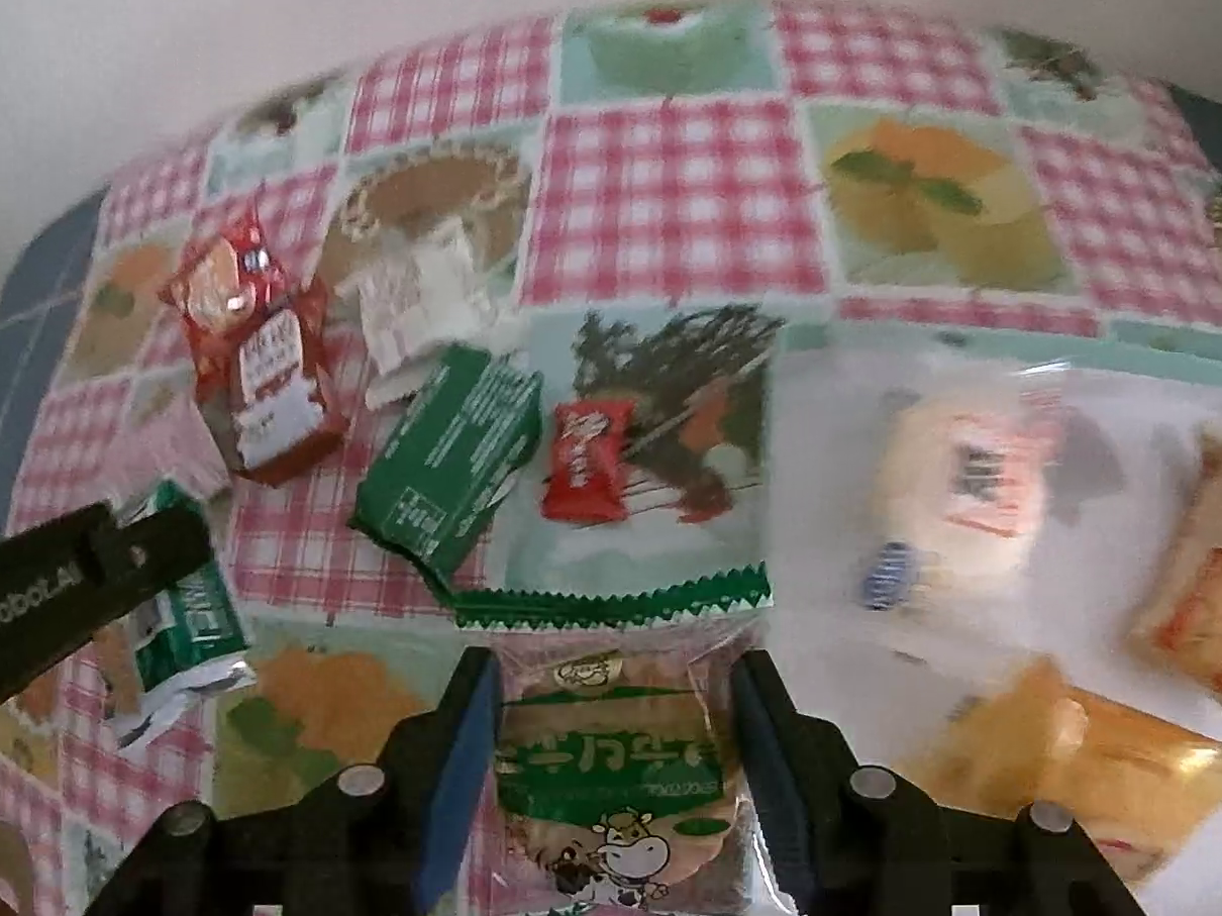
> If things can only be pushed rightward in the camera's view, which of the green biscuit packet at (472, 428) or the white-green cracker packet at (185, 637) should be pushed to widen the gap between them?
the green biscuit packet
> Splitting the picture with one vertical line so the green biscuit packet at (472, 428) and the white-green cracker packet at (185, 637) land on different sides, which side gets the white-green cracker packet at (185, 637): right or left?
left
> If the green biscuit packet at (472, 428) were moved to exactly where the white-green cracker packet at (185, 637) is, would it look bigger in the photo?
yes
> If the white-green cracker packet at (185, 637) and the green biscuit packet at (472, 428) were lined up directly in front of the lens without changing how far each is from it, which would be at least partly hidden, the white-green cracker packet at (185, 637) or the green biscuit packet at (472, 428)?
the green biscuit packet
